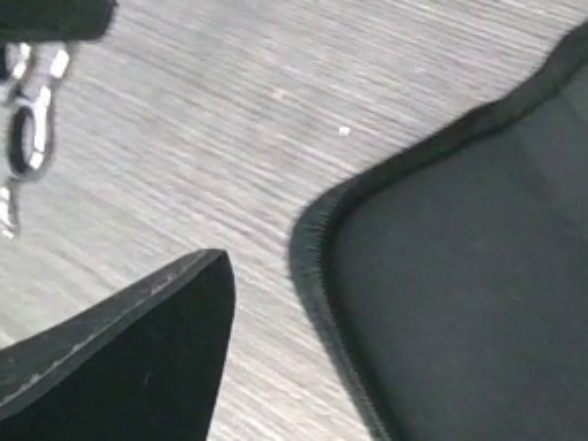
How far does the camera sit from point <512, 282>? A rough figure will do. 26cm.
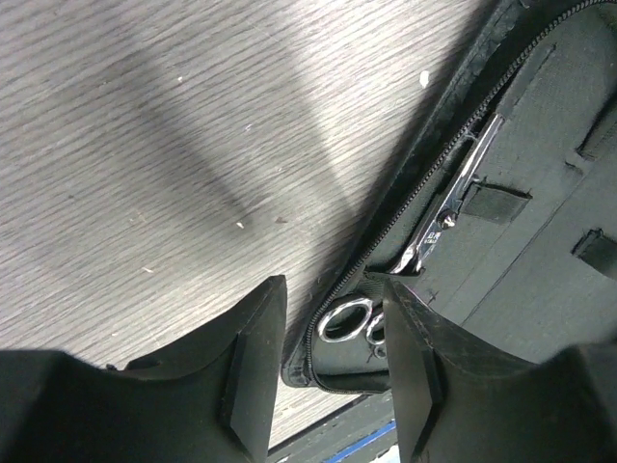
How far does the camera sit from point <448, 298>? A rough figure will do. 22cm.
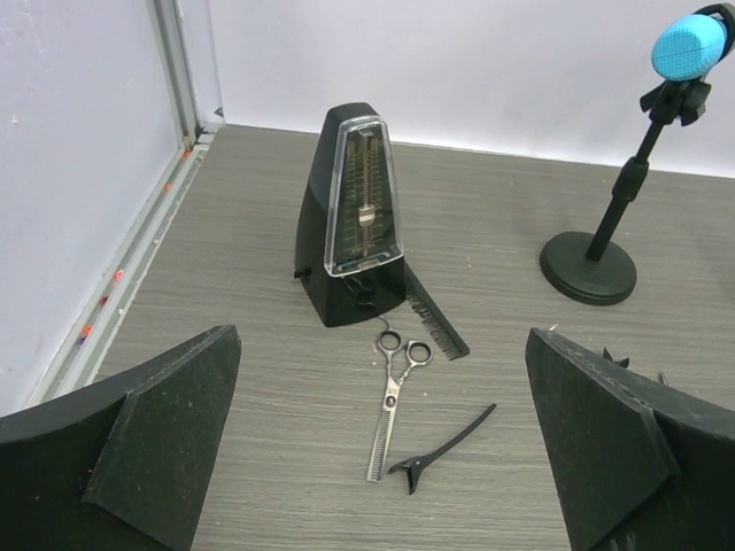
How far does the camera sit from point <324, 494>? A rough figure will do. 38cm.
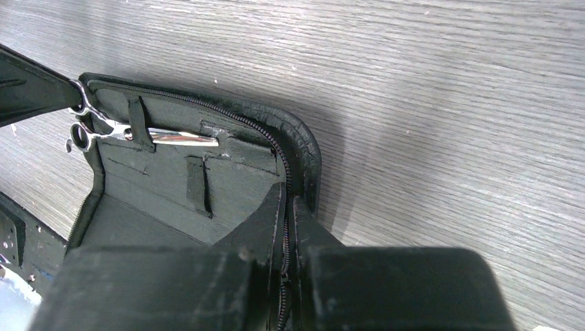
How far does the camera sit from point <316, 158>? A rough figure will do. 16cm.
